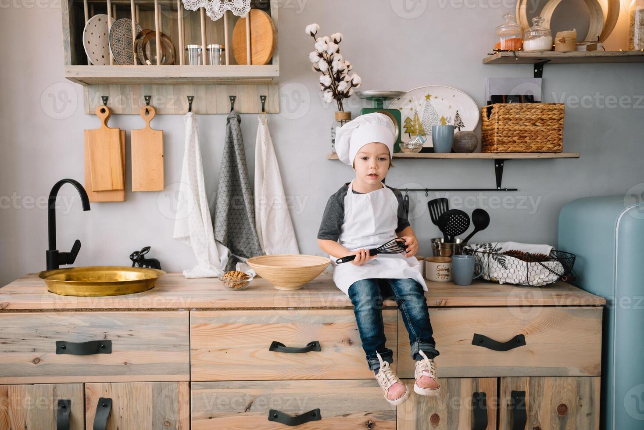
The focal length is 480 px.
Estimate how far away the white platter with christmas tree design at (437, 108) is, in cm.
202.5
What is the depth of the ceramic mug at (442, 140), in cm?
187.2
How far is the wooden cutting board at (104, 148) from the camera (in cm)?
195.3
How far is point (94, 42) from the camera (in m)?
1.829
